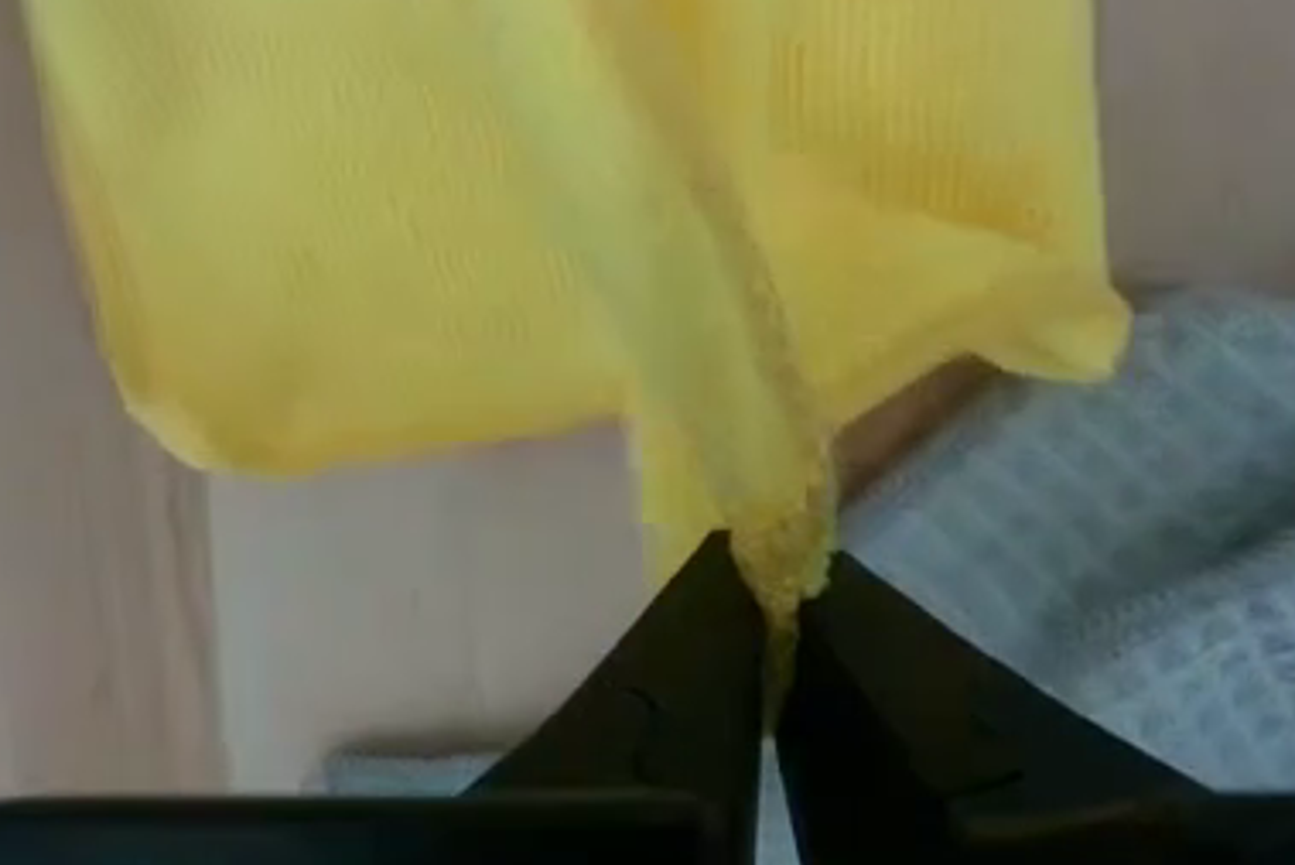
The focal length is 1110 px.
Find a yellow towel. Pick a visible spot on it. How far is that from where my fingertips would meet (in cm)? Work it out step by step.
Where the fingertips would meet: pixel (755, 577), depth ~ 11.0 cm
Yellow towel: pixel (449, 169), depth ~ 14.9 cm
Ahead = object depth - fingertip depth = 14.9 - 11.0 = 3.9 cm
Right of the fingertips ~ -3.7 cm
Down from the fingertips ~ -4.8 cm
Total distance = sqrt(ahead**2 + right**2 + down**2) = sqrt(3.9**2 + (-3.7)**2 + (-4.8)**2) = 7.2 cm
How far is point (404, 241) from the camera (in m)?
0.15
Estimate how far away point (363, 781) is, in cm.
18.4
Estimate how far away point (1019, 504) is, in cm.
15.7
